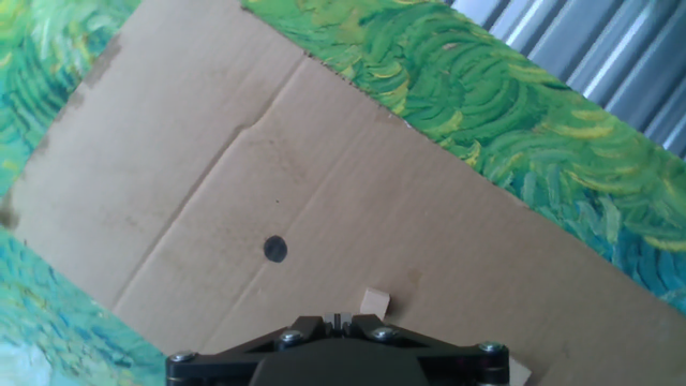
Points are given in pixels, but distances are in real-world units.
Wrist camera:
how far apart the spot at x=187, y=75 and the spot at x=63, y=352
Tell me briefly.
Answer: roughly 10.7 inches
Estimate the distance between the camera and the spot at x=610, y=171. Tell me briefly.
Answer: Roughly 16.2 inches.
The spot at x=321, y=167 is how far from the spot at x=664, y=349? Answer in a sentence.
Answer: It's about 12.7 inches.
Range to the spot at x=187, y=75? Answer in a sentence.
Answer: It's about 16.9 inches away.
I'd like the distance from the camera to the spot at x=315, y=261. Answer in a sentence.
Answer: Its depth is about 16.5 inches.
